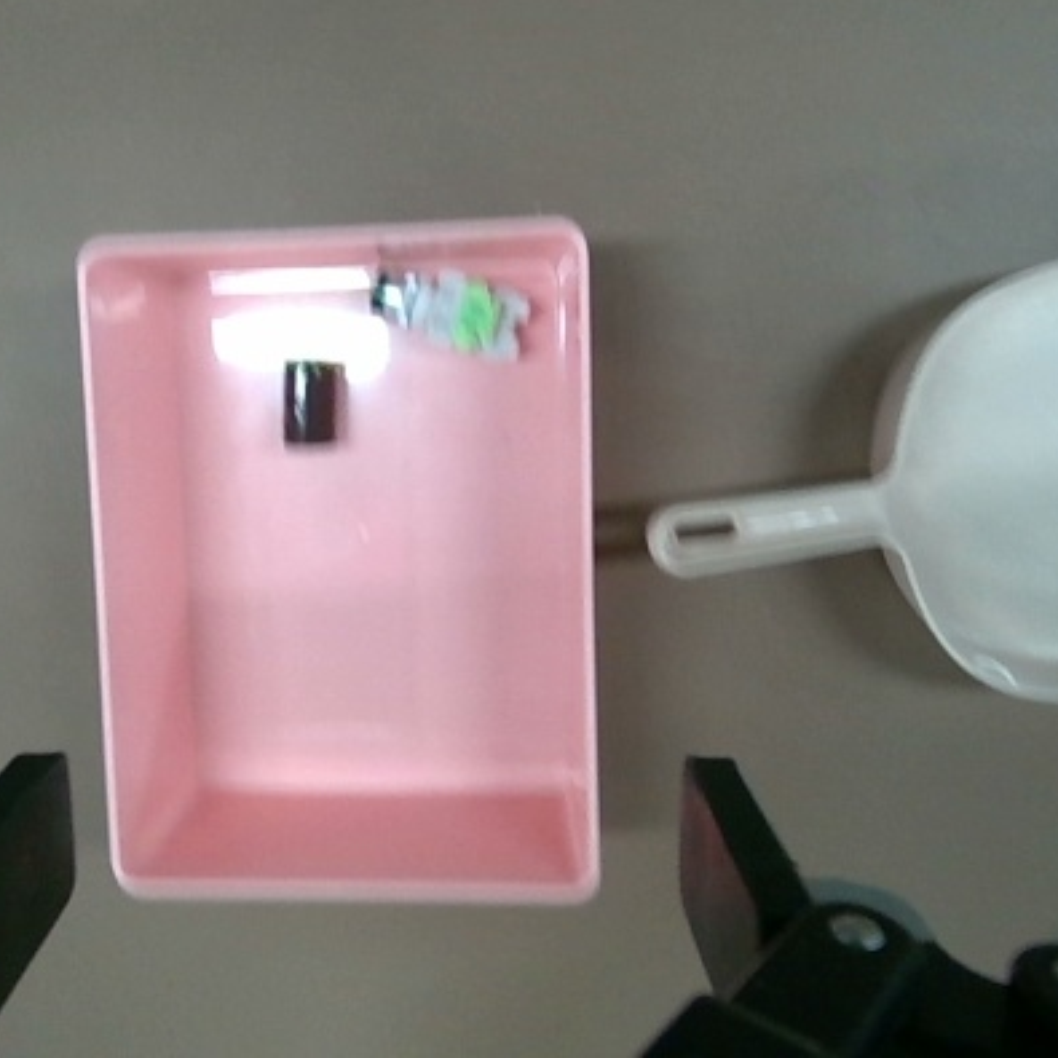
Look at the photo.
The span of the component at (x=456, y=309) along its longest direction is 9cm.
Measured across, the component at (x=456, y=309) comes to 4cm.
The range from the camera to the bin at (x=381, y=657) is 60cm.
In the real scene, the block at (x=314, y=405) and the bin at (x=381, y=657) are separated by 15cm, point to point.
